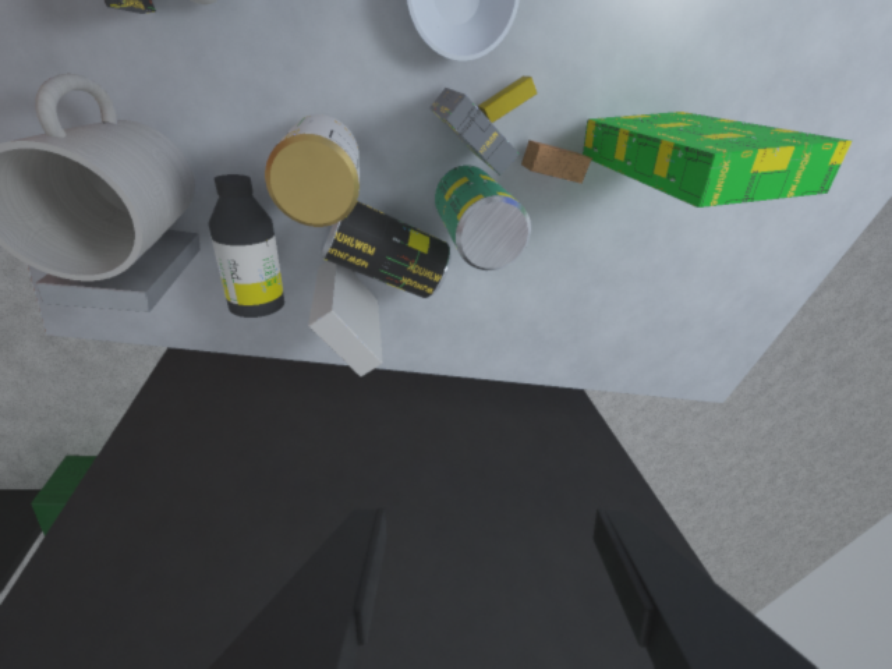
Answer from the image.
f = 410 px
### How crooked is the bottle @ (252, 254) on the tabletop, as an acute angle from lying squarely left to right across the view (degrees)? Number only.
85

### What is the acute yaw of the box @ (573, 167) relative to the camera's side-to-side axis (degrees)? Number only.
14

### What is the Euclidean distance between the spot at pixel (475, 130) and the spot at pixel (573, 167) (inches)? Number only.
5

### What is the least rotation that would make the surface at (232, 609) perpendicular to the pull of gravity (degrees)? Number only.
90

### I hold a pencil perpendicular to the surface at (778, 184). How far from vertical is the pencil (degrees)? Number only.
0

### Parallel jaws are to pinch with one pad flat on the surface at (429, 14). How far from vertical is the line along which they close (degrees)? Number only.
45

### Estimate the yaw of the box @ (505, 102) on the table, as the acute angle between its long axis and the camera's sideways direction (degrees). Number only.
29

